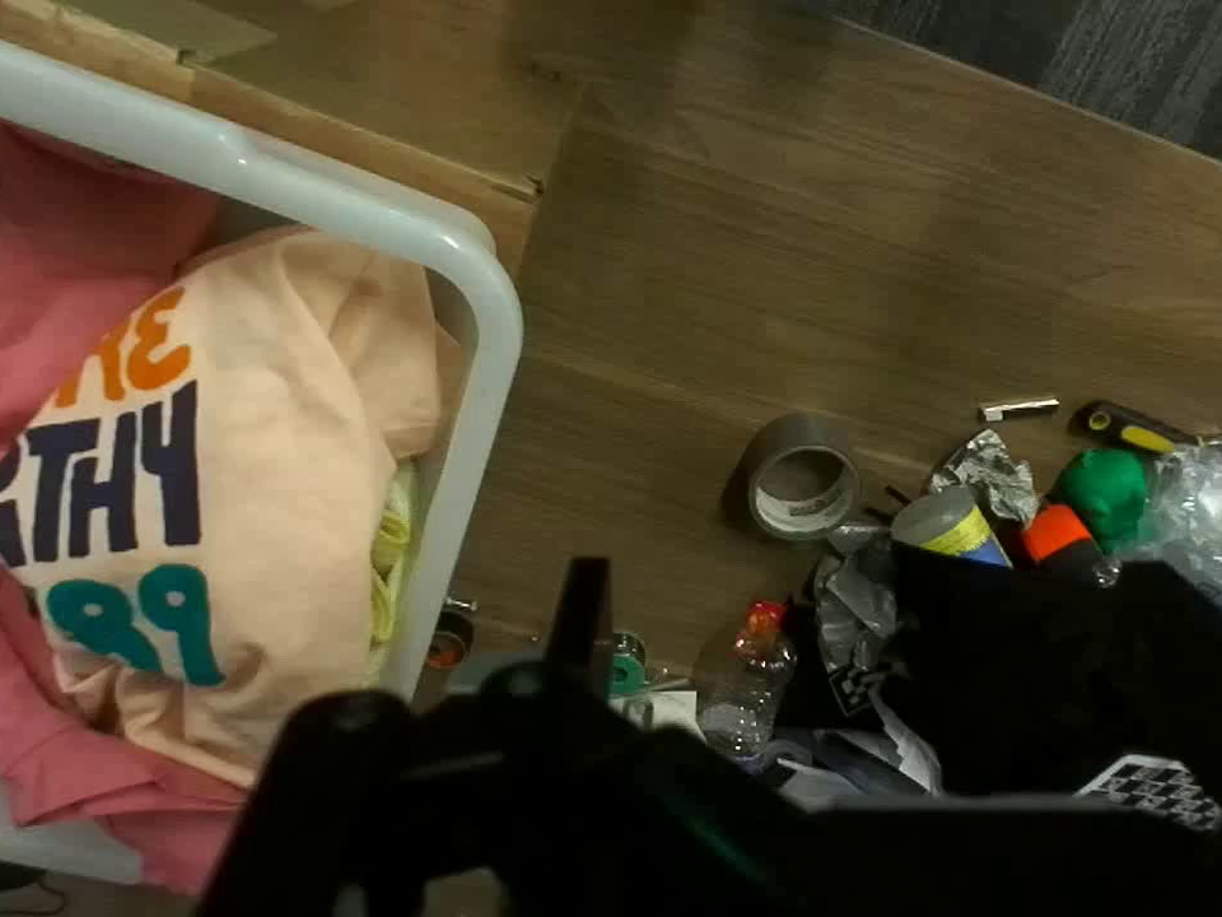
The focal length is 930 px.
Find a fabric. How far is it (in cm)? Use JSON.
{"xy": [183, 492], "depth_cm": 31.4}
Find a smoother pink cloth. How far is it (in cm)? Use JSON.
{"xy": [31, 237], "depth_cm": 34.2}
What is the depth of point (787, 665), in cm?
80.6
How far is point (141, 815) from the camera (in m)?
0.376
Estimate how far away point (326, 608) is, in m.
0.332
